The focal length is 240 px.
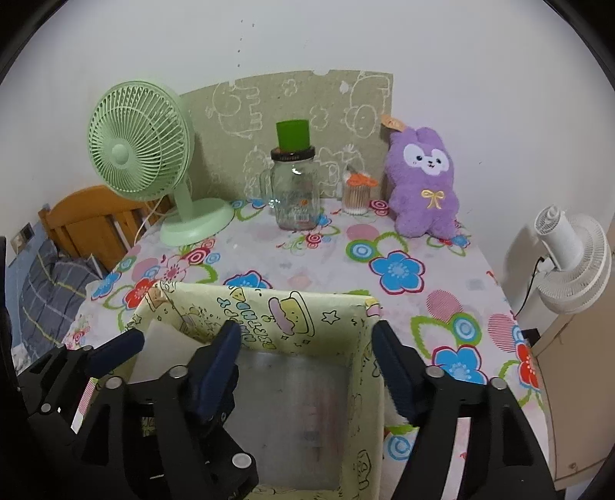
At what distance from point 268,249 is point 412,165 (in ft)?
0.930

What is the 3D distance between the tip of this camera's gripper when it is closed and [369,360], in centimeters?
4.3

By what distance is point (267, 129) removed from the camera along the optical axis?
16.86 inches

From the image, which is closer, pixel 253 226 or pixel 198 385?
pixel 198 385

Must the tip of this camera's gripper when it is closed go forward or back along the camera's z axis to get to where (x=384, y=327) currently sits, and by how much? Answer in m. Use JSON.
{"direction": "back", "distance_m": 0.024}

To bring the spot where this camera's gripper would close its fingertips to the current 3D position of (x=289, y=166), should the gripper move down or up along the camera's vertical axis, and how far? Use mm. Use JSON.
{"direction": "up", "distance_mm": 185}

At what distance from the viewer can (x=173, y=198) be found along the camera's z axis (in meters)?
0.554

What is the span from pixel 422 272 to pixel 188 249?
39.4 centimetres

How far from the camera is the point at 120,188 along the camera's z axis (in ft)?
0.954

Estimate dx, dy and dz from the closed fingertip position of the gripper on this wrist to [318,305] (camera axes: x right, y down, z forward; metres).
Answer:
(0.008, -0.006, 0.039)

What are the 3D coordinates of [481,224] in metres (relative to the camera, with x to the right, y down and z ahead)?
(0.465, -0.102, 0.493)

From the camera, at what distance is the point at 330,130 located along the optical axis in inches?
16.54

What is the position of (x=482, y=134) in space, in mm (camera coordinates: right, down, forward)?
(388, -283, 354)

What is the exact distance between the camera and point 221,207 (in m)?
0.470

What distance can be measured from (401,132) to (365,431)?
17.86 inches

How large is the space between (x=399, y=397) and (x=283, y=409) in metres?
0.145

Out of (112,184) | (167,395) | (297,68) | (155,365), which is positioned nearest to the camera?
(167,395)

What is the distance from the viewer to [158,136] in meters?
0.245

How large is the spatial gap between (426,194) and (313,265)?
0.727 feet

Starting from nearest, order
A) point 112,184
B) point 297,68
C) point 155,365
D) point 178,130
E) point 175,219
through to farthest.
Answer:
point 155,365, point 178,130, point 112,184, point 297,68, point 175,219

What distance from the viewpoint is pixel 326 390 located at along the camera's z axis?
193mm

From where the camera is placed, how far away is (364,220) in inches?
16.80

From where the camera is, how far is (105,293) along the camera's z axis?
31.6 cm

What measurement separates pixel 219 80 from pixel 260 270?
0.404 metres

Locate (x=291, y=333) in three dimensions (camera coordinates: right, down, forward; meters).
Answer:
(-0.012, 0.058, 0.190)

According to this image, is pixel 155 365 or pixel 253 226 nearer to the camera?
pixel 155 365

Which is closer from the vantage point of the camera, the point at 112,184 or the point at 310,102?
the point at 112,184
